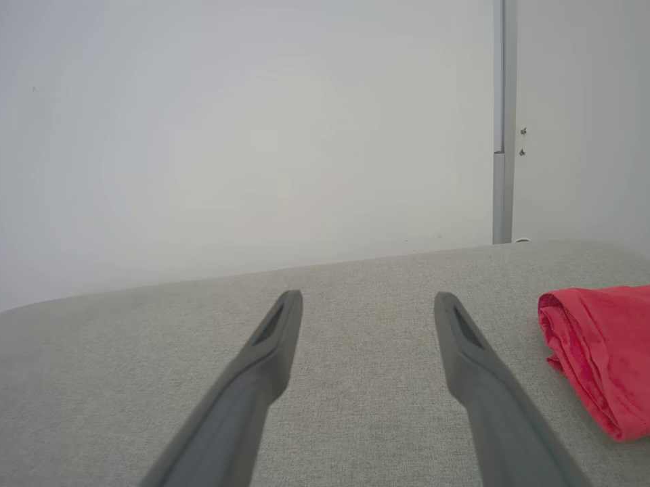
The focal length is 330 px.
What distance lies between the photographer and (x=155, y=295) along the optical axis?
0.52 meters

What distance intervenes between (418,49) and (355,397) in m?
0.51

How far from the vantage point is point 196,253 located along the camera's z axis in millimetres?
709

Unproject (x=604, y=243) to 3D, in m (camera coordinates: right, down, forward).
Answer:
(0.374, 0.001, 0.406)

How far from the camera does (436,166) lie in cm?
57.6

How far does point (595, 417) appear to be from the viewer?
0.607 feet

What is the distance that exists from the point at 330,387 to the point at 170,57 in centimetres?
56.5

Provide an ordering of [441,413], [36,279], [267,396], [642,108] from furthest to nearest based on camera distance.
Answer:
[36,279], [642,108], [441,413], [267,396]

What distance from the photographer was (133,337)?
41.2 cm

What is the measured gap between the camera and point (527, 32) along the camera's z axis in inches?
19.53

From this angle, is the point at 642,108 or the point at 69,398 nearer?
the point at 69,398

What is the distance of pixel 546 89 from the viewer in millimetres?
527

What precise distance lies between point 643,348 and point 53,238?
3.096ft

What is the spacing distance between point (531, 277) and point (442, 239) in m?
0.28

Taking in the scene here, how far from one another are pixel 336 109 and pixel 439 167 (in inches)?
7.99

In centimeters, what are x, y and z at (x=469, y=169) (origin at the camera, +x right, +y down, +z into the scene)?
(25.7, -13.2, 57.1)

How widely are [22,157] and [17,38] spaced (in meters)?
0.21

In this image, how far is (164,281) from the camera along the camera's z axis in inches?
29.27

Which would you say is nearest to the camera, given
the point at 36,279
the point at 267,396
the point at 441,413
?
the point at 267,396

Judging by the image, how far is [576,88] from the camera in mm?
520

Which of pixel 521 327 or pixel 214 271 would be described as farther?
pixel 214 271

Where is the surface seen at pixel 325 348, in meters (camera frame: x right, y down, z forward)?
(0.001, 0.097, 0.312)

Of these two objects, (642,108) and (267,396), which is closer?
(267,396)
